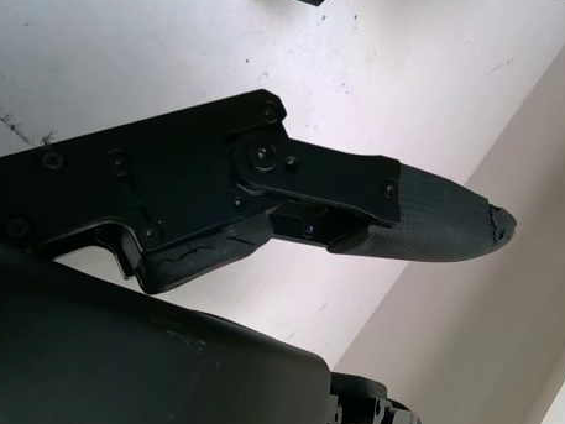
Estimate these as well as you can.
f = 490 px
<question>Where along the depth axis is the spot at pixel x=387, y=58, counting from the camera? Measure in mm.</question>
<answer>About 277mm</answer>
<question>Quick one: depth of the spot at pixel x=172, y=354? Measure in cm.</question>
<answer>About 6.6cm</answer>
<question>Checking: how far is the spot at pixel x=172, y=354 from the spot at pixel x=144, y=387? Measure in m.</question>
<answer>About 0.006m</answer>
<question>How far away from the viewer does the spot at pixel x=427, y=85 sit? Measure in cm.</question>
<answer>About 33.7cm</answer>
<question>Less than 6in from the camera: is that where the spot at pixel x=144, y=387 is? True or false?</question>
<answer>True</answer>
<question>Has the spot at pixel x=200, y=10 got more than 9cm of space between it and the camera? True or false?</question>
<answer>True</answer>
